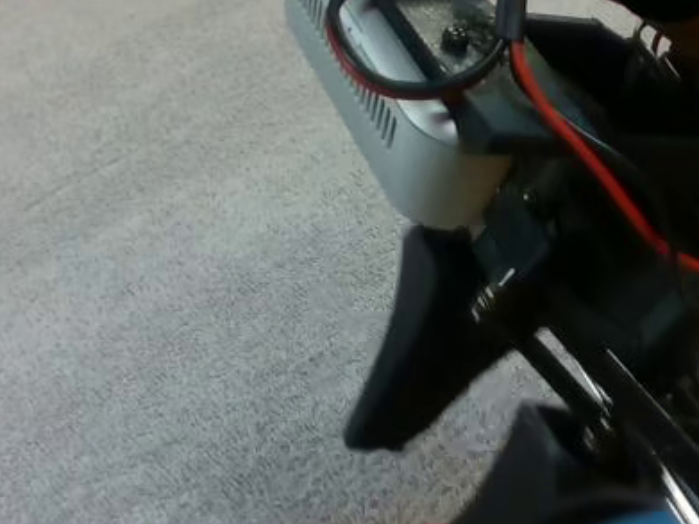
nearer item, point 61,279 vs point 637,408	point 637,408
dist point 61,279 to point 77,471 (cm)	11.5
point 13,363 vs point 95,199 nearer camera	point 13,363
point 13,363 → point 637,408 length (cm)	32.8
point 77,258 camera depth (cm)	53.6
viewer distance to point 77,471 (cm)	44.2
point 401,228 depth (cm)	52.6
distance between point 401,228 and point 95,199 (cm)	15.8
